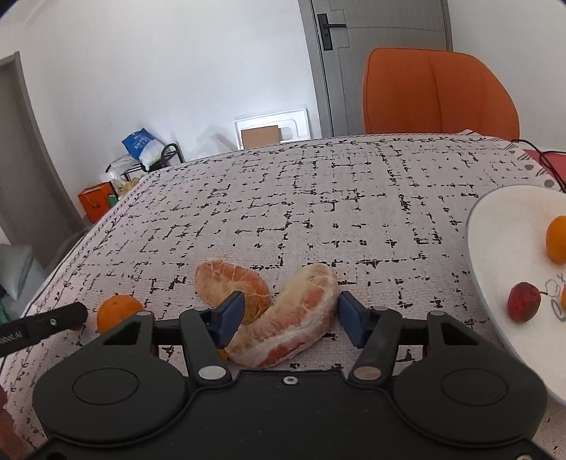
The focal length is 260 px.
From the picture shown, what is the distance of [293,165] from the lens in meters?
0.336

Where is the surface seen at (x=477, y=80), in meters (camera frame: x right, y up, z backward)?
(0.503, 0.414, -0.491)

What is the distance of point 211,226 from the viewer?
25.7 centimetres

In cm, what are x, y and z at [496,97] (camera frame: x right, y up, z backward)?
(54.8, 36.6, -47.4)

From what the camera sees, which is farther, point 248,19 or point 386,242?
point 248,19

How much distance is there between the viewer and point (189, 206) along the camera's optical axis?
311 millimetres

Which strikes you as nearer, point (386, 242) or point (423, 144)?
point (386, 242)

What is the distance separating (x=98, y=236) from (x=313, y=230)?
30.3 cm

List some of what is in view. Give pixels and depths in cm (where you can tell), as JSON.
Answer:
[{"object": "peeled pomelo wedge", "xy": [293, 322], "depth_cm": 13.6}, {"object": "white plate", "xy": [495, 247], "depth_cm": 14.6}, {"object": "small red fruit", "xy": [523, 301]}]

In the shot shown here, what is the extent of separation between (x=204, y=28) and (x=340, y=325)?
5.733 feet

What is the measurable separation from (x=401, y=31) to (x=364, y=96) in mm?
1112

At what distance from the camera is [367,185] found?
10.49 inches

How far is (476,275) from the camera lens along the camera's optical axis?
4.47 inches

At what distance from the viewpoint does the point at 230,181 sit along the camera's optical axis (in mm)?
344

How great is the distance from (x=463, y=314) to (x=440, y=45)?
66.11 inches

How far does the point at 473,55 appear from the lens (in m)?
0.883

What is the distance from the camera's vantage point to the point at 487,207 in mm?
157

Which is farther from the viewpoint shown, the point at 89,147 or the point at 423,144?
the point at 89,147
